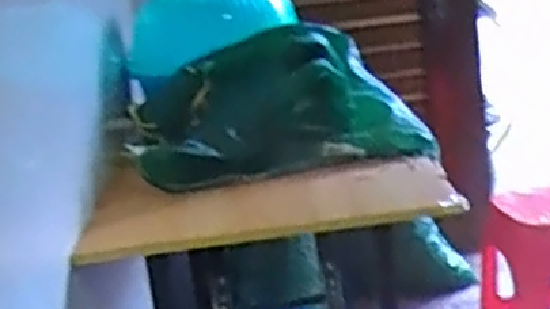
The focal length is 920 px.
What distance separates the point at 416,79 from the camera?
9.306 feet

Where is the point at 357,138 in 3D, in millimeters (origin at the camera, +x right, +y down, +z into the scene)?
(151, -29, 1671)

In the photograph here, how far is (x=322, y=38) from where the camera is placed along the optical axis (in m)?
1.82

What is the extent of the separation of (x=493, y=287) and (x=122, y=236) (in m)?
1.22

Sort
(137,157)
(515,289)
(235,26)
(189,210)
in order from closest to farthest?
(189,210) < (137,157) < (235,26) < (515,289)

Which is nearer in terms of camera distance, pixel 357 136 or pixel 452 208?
pixel 452 208

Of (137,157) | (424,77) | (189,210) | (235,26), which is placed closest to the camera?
(189,210)

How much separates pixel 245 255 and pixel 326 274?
0.524 ft

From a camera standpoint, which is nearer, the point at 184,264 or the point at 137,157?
the point at 184,264

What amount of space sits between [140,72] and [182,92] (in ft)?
1.39

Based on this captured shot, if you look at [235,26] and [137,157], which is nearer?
[137,157]

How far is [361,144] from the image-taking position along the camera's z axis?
167.3cm

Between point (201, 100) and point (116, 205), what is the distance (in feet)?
0.93

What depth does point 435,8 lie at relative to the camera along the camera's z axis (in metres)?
2.69

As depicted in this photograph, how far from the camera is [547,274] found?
223.1 centimetres

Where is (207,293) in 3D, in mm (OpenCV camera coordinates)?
(-114, 235, 1561)

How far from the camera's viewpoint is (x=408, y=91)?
282.2 centimetres

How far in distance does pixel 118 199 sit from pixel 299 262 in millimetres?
366

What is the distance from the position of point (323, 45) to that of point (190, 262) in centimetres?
55.8

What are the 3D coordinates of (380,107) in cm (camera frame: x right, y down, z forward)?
(21.0, -9.3, 180.8)

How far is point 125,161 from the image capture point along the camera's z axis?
1782 millimetres

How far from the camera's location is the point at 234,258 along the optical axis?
1.50m

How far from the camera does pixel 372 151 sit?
5.495ft
